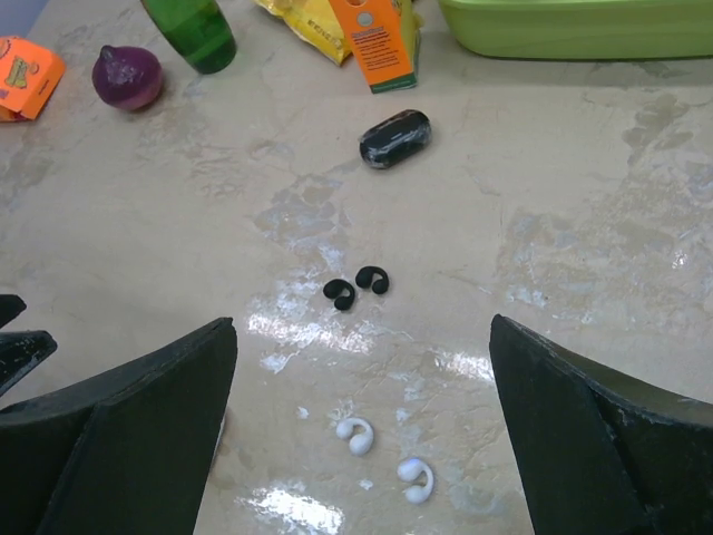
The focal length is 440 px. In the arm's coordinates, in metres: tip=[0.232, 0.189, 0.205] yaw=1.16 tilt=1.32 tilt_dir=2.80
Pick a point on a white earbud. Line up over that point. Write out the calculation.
White earbud: pixel (360, 445)
Where the gripper would land: (436, 405)
Error right in the picture ≈ -0.053 m
Error up in the picture ≈ -0.026 m
Picture right, in the arm's axes = (cos(yaw), sin(yaw)) = (cos(1.16), sin(1.16)) = (0.399, 0.917)
Picture up, in the arm's axes = (-sin(yaw), cos(yaw)) = (-0.917, 0.399)
Move = error right · picture right + error up · picture up = -0.053 · (0.399, 0.917) + (-0.026) · (-0.917, 0.399) = (0.003, -0.059) m
New position = tip + move = (0.232, 0.189) + (0.003, -0.059) = (0.235, 0.130) m
Distance to move = √(0.003² + (-0.059)²) = 0.059 m
Already lined up (within 0.02 m)? 0.059 ≥ 0.02, so no
